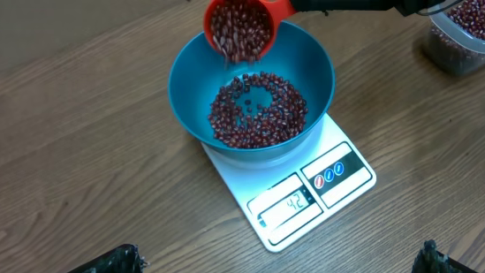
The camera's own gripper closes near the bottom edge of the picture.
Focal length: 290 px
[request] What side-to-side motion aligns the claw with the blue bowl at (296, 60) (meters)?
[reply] Maybe 0.019 m right.
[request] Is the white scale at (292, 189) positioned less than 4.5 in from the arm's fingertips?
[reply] Nope
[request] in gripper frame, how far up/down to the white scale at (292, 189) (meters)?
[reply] You'd move 0.102 m down.
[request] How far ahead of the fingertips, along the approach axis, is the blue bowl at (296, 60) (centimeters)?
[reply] I'd say 29.2 cm.
